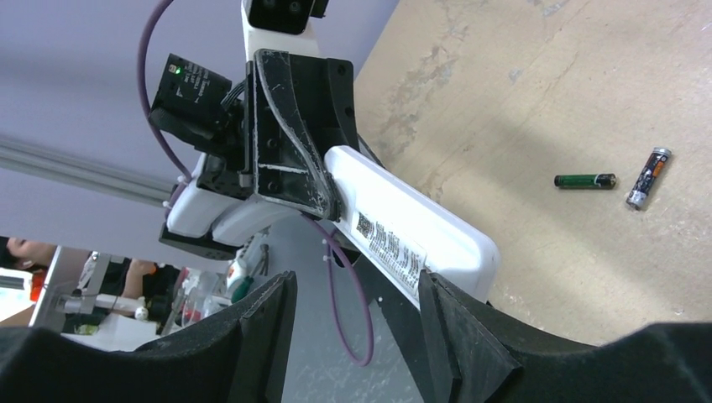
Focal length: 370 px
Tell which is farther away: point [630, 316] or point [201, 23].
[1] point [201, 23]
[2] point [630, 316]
1
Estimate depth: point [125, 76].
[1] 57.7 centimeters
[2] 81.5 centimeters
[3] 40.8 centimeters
1
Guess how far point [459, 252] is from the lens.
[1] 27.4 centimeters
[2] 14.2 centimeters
2
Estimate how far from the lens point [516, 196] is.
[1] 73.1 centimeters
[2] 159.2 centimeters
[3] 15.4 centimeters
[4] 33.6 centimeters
4
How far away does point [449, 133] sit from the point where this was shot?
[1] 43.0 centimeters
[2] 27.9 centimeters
1
